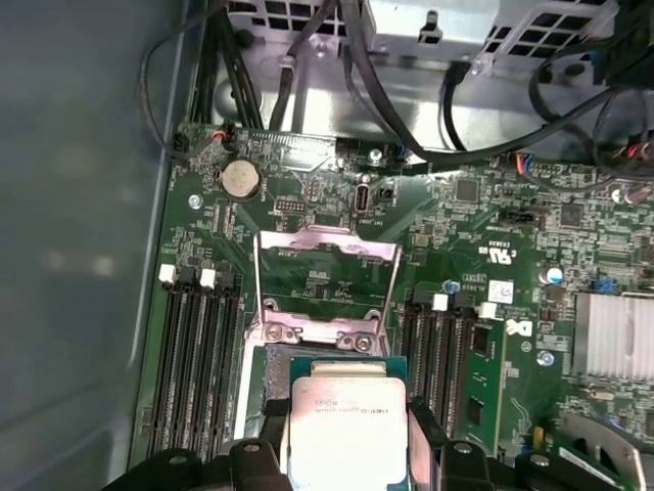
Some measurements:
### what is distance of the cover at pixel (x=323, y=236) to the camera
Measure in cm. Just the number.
22

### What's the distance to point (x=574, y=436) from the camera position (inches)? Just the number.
7

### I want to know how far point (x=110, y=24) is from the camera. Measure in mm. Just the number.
156

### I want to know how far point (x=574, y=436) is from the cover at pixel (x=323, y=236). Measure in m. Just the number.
0.15

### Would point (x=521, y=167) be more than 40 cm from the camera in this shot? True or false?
false

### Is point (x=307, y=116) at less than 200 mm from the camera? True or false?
false

